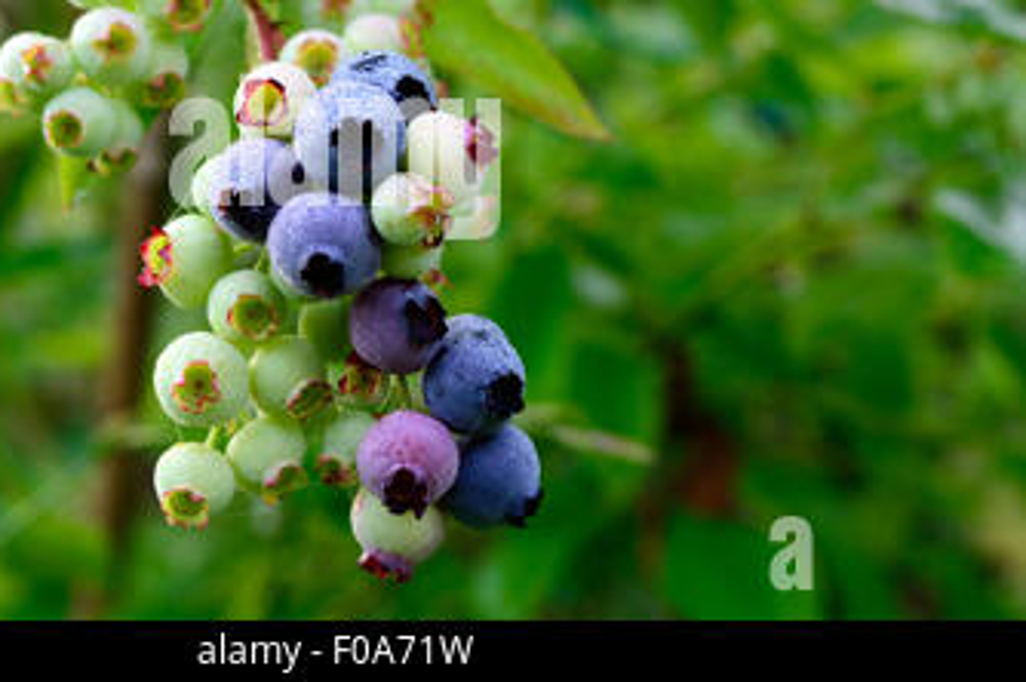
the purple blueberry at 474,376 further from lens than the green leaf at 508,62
no

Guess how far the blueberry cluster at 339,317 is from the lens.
approx. 21.7 cm

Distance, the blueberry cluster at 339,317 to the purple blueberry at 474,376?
approx. 1.9 cm

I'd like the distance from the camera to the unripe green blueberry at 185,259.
approx. 21.9 cm

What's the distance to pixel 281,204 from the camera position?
approx. 21.0 cm

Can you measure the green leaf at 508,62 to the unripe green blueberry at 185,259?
approx. 5.9 cm

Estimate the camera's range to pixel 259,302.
approx. 21.6 cm

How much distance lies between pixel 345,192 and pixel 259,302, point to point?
approx. 1.8 cm

